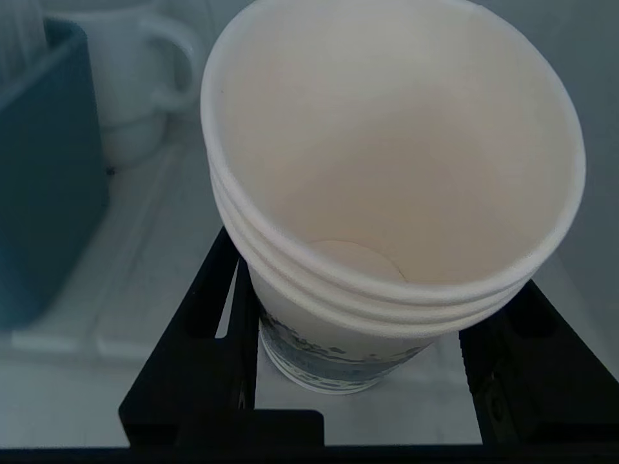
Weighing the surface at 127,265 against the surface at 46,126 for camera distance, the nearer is the surface at 46,126.
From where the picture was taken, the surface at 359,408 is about 138 millimetres away.
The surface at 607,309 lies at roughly 152 millimetres from the camera.
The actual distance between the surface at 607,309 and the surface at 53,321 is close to 199 millimetres.
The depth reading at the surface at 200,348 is 82 millimetres.
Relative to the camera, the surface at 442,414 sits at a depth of 139 millimetres.
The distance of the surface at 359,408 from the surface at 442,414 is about 28 millimetres.
